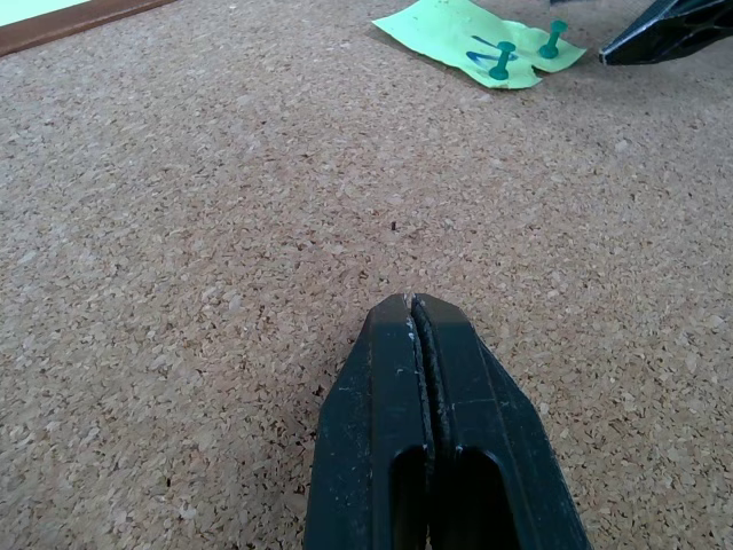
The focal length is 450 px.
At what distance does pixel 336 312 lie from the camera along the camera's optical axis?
10.6 centimetres

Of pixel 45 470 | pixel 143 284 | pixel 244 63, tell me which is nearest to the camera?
pixel 45 470

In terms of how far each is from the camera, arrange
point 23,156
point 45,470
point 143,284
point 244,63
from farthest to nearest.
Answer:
point 244,63 > point 23,156 > point 143,284 > point 45,470

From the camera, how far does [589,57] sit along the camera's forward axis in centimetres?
18.9

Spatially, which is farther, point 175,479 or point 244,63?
point 244,63

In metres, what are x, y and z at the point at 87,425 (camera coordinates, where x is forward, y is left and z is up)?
(0.088, 0.055, -0.030)

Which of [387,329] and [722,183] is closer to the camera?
[387,329]

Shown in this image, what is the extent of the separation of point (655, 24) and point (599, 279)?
106mm

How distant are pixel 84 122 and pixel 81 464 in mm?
106

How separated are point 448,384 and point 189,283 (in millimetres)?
69

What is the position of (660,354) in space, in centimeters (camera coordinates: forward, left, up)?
(11.0, -7.3, -1.9)

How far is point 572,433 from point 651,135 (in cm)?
12.1

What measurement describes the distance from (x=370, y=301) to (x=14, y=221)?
0.09 m

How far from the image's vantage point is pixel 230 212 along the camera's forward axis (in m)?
0.12

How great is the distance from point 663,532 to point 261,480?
0.08 meters

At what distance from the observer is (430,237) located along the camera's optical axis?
12.1 cm

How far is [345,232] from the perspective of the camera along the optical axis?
0.392ft

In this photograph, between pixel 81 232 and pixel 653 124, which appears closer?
pixel 81 232

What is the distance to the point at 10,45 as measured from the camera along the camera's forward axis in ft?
0.51

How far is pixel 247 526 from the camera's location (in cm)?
8.1

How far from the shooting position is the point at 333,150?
13.9cm

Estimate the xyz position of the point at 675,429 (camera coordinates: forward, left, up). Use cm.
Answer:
(9.9, -6.9, -3.4)

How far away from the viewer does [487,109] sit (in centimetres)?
16.0
